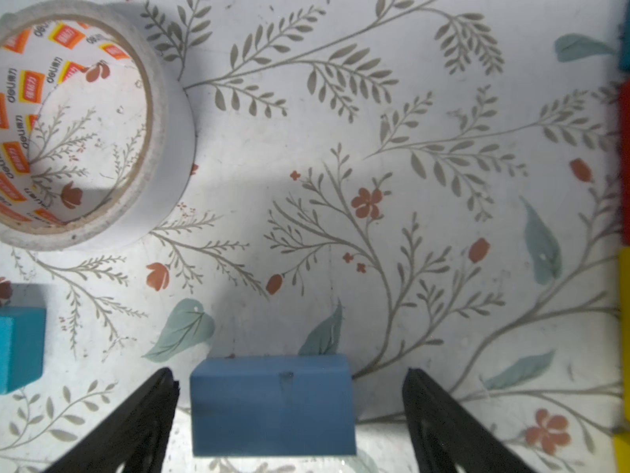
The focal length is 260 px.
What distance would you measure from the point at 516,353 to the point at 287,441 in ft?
0.32

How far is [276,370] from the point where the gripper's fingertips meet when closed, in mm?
9

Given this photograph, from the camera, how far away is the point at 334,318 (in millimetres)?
114

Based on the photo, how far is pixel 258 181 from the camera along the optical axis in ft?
0.38

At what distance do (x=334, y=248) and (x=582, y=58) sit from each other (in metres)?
0.13

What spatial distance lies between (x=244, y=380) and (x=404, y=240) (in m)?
0.08

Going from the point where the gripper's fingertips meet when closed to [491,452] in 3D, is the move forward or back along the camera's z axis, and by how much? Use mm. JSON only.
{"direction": "back", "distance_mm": 32}

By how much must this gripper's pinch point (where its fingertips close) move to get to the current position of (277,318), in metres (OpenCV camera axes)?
(-0.009, -0.016, 0.018)

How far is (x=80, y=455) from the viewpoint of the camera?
0.06 metres

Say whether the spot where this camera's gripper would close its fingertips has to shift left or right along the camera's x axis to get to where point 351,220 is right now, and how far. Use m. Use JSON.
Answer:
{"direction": "right", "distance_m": 0.023}

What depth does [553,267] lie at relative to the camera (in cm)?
11.6

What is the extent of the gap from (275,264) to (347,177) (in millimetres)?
47

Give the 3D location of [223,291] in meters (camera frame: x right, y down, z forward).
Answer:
(-0.041, 0.023, 0.115)

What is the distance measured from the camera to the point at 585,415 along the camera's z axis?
0.373 feet

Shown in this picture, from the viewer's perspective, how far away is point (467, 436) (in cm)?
6.8

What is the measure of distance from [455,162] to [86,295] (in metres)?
0.17

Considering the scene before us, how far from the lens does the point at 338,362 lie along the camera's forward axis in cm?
10.6

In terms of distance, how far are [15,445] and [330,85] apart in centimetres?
20.8

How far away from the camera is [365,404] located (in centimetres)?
11.3

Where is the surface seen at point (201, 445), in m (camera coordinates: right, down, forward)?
(-0.043, 0.073, 0.097)

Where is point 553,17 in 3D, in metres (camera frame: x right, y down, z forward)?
(0.101, -0.087, 0.121)

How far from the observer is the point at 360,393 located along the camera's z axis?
0.372 ft
